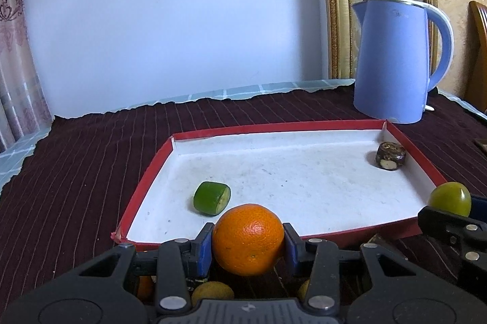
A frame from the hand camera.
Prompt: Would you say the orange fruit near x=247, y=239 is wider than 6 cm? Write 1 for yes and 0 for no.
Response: 0

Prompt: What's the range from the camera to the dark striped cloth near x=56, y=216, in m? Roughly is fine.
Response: Approx. 0.27 m.

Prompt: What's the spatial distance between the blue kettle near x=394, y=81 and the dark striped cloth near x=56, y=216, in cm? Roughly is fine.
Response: Approx. 57 cm.

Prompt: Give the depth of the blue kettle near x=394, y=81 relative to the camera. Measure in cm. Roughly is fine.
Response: Approx. 38 cm.

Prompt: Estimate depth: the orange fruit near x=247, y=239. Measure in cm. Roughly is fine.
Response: Approx. 12 cm.

